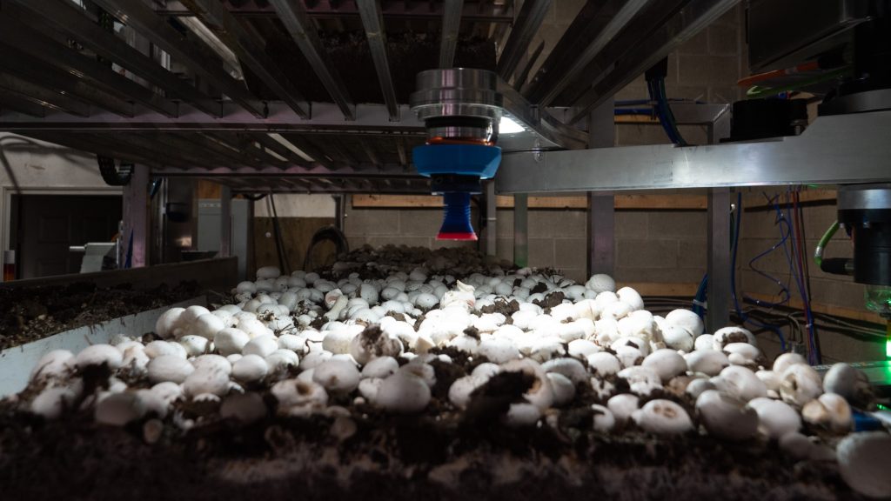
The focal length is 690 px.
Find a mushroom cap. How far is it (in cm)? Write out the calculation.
Location: (726, 416)
Edge pixels: (696, 399), (756, 431)
Size in pixels = √((756 − 696)² + (431 − 399)²) = 68 px
True size ≈ 5.2 cm
Distance from the camera = focal length × true size ÷ size in pixels = 690 × 5.2 ÷ 68 = 52.8 cm
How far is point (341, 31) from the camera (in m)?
0.892
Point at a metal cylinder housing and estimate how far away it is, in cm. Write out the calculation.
Location: (458, 105)
Edge pixels: (412, 93), (499, 117)
Size in pixels = √((499 − 412)² + (117 − 93)²) = 90 px
True size ≈ 8.2 cm
Distance from the camera = focal length × true size ÷ size in pixels = 690 × 8.2 ÷ 90 = 62.9 cm
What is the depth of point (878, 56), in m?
0.605
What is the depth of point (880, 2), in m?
0.604
